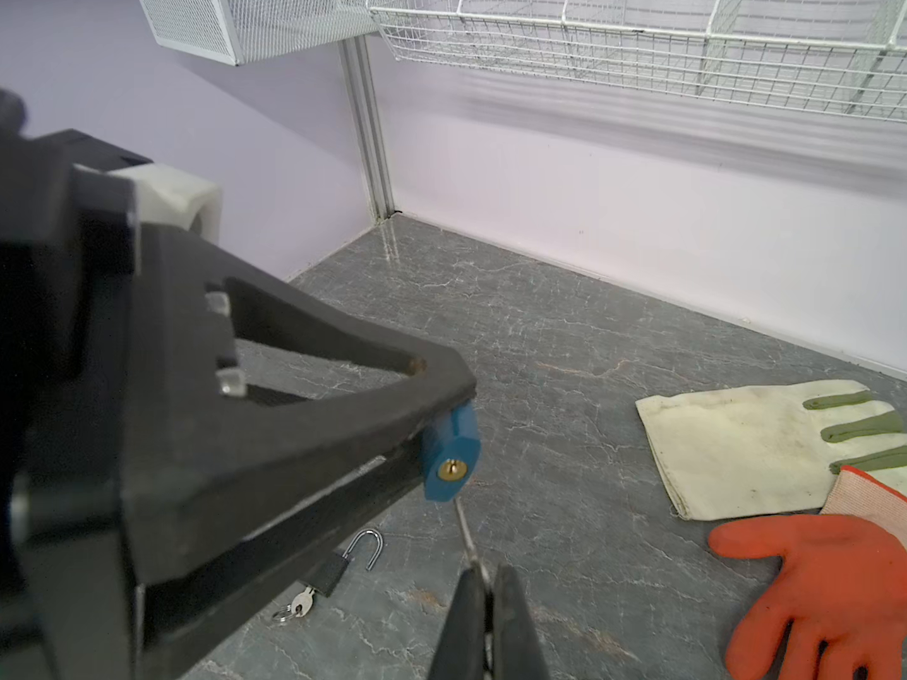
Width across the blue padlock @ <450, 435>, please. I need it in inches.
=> About 0.6 in.
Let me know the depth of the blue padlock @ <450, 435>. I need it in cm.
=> About 11.1 cm.
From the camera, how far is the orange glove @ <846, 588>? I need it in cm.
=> About 31.2 cm.
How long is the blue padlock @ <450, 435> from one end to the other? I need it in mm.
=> About 24 mm.
